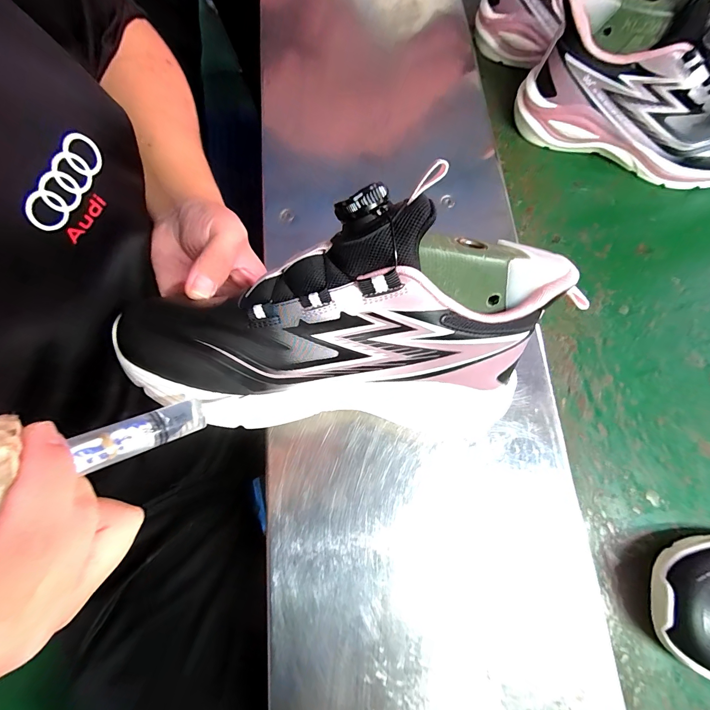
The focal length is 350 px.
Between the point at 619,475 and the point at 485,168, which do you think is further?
the point at 485,168

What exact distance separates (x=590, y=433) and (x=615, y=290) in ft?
0.467

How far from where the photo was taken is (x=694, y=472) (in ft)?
0.949

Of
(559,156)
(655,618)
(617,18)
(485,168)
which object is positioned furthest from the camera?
(485,168)

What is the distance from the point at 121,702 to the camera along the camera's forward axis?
0.287 metres

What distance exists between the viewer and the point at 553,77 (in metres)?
0.332

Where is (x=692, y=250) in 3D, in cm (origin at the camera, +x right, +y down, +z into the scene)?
(34.0, -10.6, 34.8)

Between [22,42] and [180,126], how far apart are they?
113mm

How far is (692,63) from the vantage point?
28.2 centimetres

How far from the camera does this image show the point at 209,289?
223 millimetres

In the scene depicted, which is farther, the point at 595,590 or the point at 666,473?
the point at 666,473

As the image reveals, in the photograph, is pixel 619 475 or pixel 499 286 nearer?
pixel 499 286

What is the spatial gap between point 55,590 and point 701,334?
47.9 centimetres

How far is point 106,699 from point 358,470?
0.291 meters

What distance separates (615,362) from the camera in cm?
31.8

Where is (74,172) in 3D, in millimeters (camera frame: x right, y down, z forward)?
(-157, -103, 194)

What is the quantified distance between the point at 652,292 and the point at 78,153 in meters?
0.468

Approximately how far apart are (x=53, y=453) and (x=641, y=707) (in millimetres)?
398

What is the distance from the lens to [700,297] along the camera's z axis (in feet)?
1.096

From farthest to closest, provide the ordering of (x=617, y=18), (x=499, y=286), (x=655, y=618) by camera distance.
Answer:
(x=617, y=18) > (x=655, y=618) > (x=499, y=286)

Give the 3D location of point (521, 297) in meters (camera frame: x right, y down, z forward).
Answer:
(0.092, -0.032, 0.190)

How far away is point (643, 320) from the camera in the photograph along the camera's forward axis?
0.326m

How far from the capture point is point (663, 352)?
31.5cm
